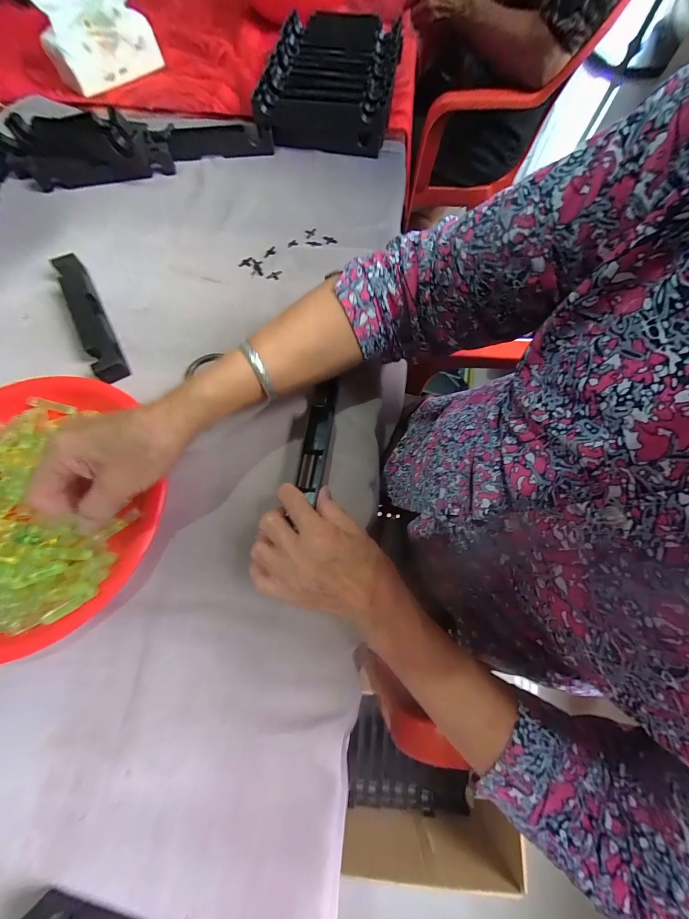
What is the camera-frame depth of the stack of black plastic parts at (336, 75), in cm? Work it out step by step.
Opposite edges: (255, 89), (393, 88)
Physical size across the view ≈ 22.9 cm
Apparent size = √((393 − 255)² + (89 − 88)²) = 138 px
Focal length ≈ 310 px
Distance = focal length × physical size / apparent size = 310 × 22.9 / 138 = 51.4 cm
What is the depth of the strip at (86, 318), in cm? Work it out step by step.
Opposite edges: (61, 255), (116, 382)
Physical size across the view ≈ 16.3 cm
Apparent size = √((116 − 61)² + (382 − 255)²) = 138 px
Distance = focal length × physical size / apparent size = 310 × 16.3 / 138 = 36.6 cm
